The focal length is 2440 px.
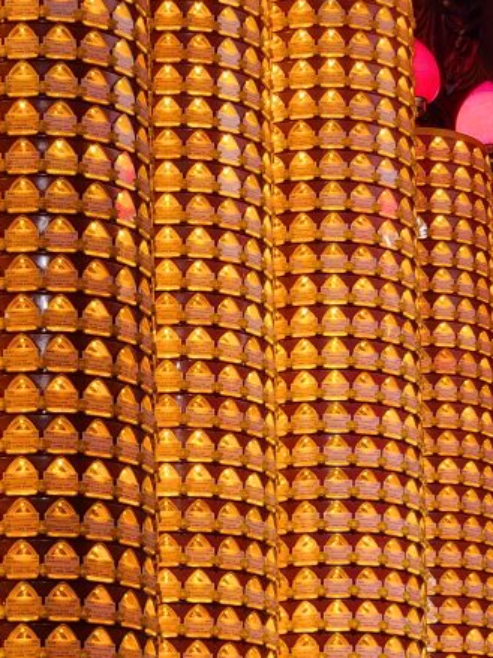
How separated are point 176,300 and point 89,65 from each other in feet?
1.95

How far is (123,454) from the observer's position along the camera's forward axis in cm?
394

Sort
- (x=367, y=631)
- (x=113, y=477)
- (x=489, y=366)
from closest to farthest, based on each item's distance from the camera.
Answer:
(x=113, y=477)
(x=367, y=631)
(x=489, y=366)

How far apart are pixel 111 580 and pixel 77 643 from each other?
0.40ft

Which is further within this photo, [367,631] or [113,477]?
[367,631]

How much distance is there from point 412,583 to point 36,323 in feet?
4.21

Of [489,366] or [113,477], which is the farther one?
[489,366]

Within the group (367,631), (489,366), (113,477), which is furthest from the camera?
(489,366)

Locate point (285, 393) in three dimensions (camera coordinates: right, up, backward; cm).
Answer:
(8, -13, -494)

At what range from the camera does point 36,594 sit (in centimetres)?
380

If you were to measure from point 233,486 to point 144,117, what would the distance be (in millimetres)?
708

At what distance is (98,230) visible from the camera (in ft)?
13.2

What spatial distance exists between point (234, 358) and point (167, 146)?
0.43 metres

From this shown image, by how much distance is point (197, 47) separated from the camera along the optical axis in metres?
4.70

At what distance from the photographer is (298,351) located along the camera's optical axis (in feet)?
16.3

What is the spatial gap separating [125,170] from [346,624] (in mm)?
1151

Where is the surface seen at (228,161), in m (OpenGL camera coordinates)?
(-0.03, 0.32, -4.66)

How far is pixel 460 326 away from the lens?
5813 millimetres

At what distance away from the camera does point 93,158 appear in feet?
13.3

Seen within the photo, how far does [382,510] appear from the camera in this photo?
16.1 feet

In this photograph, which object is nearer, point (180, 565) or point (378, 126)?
point (180, 565)

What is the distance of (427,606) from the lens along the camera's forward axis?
16.6 ft

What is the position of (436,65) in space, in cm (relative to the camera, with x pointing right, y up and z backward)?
(50, 70, -652)
